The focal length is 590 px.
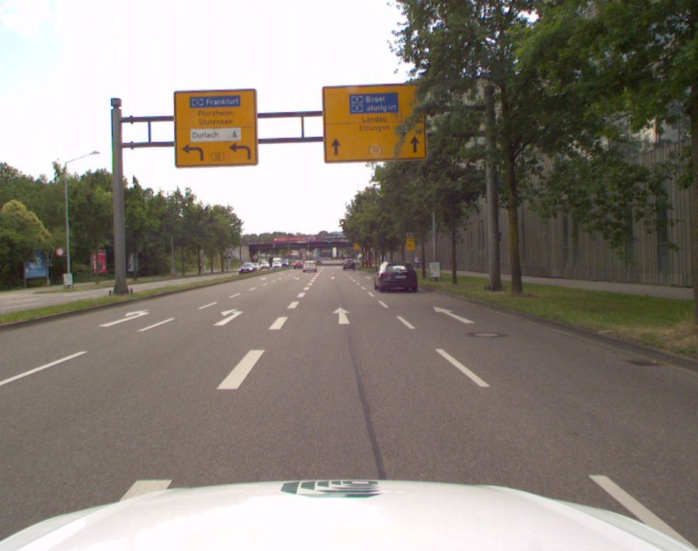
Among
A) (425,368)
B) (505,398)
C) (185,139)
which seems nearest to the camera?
(505,398)

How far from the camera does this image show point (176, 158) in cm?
2258

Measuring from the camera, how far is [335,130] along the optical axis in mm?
22801

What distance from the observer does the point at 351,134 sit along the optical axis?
22831 mm

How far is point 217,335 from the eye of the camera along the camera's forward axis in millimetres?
11904

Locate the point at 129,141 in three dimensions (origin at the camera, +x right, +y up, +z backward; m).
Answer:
(-8.55, 5.13, -22.39)

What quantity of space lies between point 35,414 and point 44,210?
73.2 meters

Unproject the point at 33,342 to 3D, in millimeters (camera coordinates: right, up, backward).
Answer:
(-6068, -1260, -11129)

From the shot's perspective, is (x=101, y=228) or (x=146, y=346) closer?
(x=146, y=346)

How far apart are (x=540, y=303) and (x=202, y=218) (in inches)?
2626

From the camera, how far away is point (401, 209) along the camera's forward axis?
41630 mm

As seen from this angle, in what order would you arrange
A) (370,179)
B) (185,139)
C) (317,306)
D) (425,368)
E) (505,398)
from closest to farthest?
(505,398), (425,368), (317,306), (185,139), (370,179)

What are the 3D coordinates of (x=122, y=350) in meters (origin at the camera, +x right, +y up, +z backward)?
(-3.92, -1.27, -10.07)

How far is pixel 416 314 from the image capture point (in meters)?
16.4

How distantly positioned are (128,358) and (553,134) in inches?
563

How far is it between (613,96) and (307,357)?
6.96 m

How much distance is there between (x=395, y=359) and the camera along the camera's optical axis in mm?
8949

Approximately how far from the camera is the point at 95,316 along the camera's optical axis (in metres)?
16.2

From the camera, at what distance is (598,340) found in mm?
10907

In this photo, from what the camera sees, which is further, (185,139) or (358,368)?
(185,139)

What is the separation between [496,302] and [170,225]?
5670 centimetres

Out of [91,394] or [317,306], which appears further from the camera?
[317,306]

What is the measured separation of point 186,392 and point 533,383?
13.5 feet
